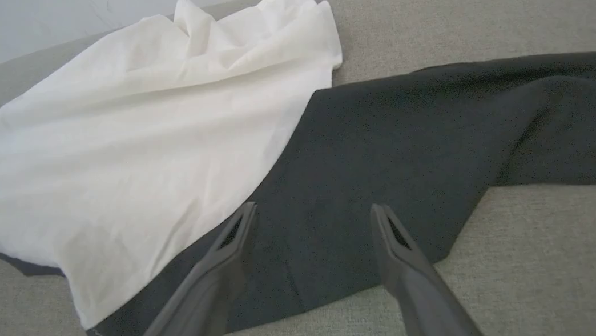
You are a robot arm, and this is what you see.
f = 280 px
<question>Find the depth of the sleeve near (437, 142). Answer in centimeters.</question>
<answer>16.8</answer>
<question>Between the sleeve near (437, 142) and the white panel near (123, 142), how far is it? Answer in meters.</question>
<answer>0.226</answer>
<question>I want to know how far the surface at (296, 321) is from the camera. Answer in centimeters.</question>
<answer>14.5</answer>
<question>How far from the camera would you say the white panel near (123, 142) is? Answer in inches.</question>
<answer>8.8</answer>
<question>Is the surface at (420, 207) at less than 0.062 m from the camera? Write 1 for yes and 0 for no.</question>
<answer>0</answer>
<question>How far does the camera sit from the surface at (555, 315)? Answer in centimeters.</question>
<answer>11.9</answer>
